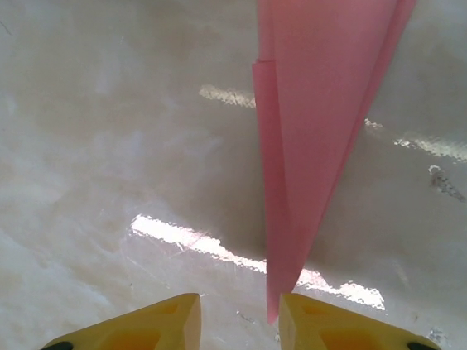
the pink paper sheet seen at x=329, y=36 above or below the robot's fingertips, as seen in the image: above
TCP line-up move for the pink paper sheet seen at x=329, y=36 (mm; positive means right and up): [27, 70]
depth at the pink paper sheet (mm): 98
